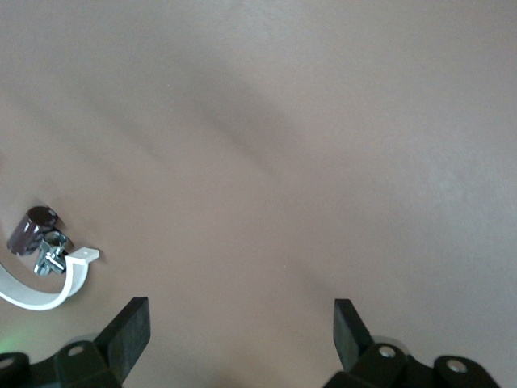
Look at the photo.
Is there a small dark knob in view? Yes
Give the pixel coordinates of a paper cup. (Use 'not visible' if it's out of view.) not visible
